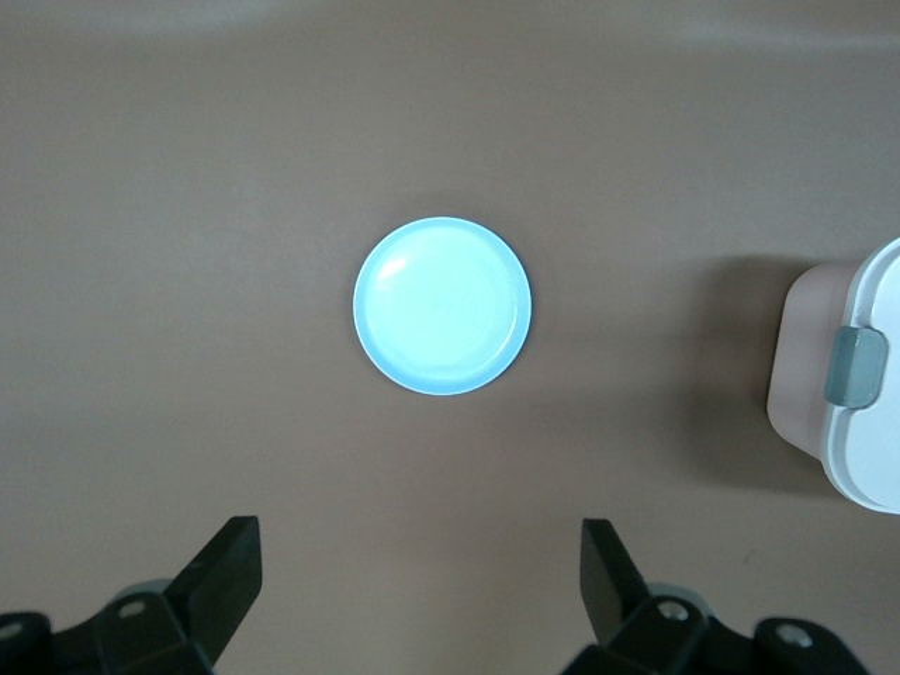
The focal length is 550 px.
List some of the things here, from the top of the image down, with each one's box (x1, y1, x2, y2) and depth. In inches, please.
- light blue plate: [353, 217, 532, 395], 23.0 in
- white plastic food container: [768, 239, 900, 513], 17.5 in

